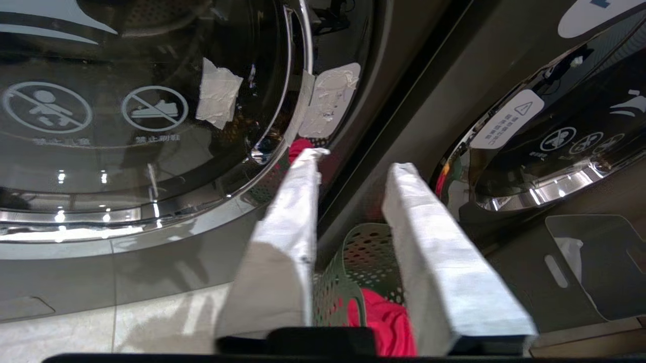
- how far away is the spot at <132, 215> from the camera in this shot
Use centimeters.
- Approx. 41.1 centimetres.
- Looking at this photo, would you say the spot at <140, 323> is nearer to the camera than the spot at <539, 272>?
- Yes.
- From the camera's point of view, which is nearer: the spot at <518, 279> or the spot at <245, 222>?
- The spot at <245, 222>.
- What distance separates the spot at <141, 333> from the camera? Use centimeters.
- Approx. 65.6 centimetres.
- What's the 3D distance the spot at <539, 272> to the spot at <518, 279>? Use centimeters.
- Approx. 7.0 centimetres.
- How far is the spot at <601, 22> from me, looking through this camera? Use centimeters.
- Approx. 34.1 centimetres.
- How far off is the spot at <245, 222> from the spot at <141, 333>? Use centimeters.
- Approx. 38.2 centimetres.
- Give an estimate of the distance between the spot at <601, 22> and the spot at <140, 323>. Use centimeters.
- Approx. 86.6 centimetres.
